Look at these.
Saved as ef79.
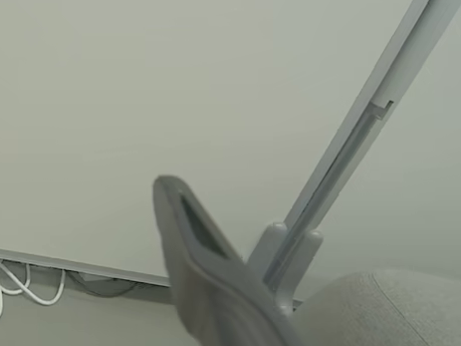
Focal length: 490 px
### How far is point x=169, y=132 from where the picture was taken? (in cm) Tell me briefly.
That's 77.6 centimeters.

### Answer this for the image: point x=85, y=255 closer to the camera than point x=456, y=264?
yes

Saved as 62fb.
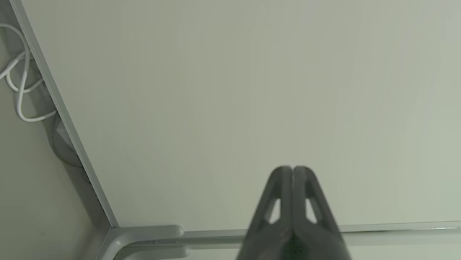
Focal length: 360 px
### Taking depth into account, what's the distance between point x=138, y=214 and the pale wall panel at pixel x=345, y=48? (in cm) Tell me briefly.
Best guess: 65.2 centimeters.

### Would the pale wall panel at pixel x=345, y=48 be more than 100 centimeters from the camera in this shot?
no

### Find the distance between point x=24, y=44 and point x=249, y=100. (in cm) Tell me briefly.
Looks like 46.7 centimeters.

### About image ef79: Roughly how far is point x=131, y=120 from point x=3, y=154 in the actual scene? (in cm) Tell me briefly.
About 20.6 centimeters apart.

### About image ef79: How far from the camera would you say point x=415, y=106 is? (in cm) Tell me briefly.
Its depth is about 92.2 centimeters.

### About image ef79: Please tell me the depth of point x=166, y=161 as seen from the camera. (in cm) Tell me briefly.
Somewhere near 80.2 centimeters.

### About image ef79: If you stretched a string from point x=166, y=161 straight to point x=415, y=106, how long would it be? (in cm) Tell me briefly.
~42.6 centimeters

